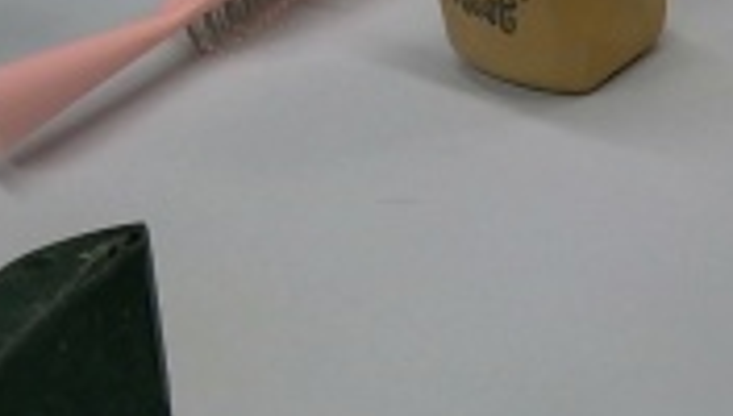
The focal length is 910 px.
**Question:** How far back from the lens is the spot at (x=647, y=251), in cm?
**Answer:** Approximately 23.7 cm.

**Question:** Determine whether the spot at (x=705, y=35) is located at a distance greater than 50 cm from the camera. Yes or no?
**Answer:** no

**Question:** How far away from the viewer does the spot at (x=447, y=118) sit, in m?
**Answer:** It's 0.322 m away.

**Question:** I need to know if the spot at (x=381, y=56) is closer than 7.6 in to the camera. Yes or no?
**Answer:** no

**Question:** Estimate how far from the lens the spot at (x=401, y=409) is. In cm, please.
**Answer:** About 21.6 cm from the camera.

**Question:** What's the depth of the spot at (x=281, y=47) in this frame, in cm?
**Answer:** I'd estimate 40.9 cm.

